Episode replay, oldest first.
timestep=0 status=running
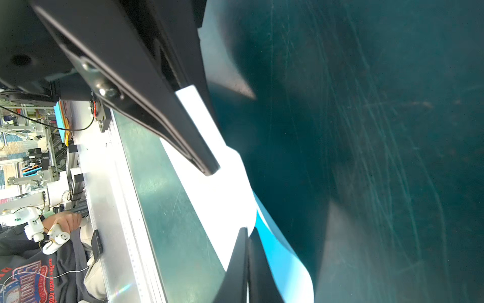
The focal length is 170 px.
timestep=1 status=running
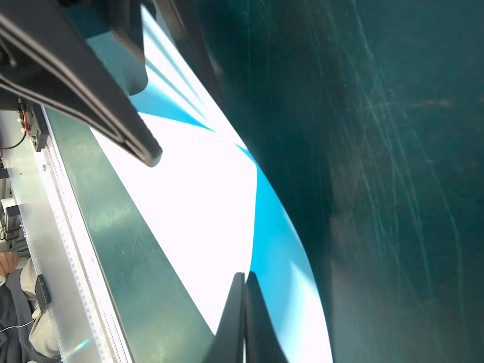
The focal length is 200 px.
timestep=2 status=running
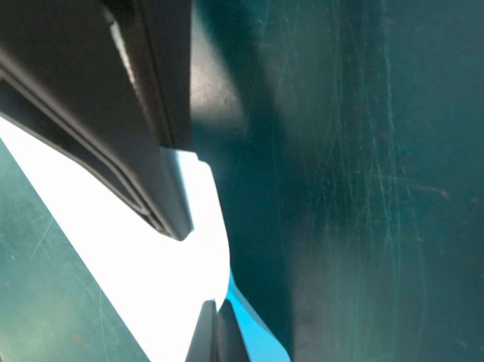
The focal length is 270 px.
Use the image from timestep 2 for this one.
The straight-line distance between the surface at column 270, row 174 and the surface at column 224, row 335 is 71 mm.
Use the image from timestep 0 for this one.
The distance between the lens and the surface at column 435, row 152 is 78 mm.
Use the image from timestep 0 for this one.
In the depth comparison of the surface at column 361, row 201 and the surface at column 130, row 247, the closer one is the surface at column 361, row 201.
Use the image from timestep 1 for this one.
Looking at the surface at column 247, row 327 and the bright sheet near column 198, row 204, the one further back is the bright sheet near column 198, row 204.
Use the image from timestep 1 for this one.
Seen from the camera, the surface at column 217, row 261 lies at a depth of 150 mm.
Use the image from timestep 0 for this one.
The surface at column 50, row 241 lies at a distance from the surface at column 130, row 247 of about 724 mm.
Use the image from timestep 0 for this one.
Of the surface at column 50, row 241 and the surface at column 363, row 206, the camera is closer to the surface at column 363, row 206.
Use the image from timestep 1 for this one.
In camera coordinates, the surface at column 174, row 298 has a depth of 198 mm.
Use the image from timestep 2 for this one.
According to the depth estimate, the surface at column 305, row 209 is 132 mm from the camera.
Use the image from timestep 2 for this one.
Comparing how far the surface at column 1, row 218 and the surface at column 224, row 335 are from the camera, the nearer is the surface at column 224, row 335.
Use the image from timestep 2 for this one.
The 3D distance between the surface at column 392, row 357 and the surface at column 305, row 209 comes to 72 mm.
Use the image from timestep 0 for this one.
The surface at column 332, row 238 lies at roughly 110 mm from the camera.
